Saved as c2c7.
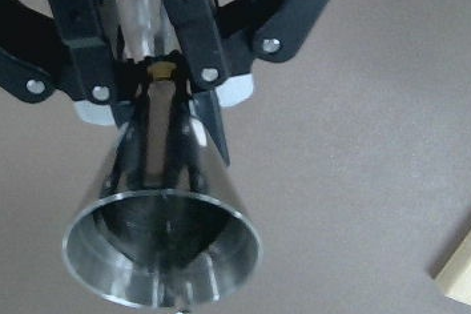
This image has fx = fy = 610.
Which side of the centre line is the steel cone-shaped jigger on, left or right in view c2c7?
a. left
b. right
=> a. left
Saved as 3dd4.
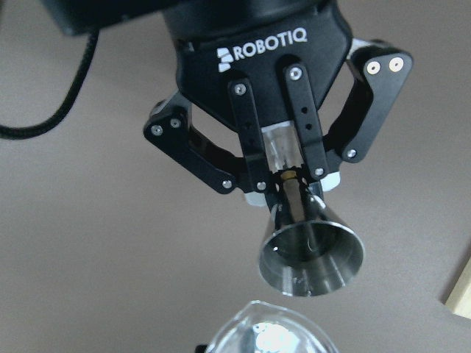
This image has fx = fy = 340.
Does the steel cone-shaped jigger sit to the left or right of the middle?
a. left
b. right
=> b. right
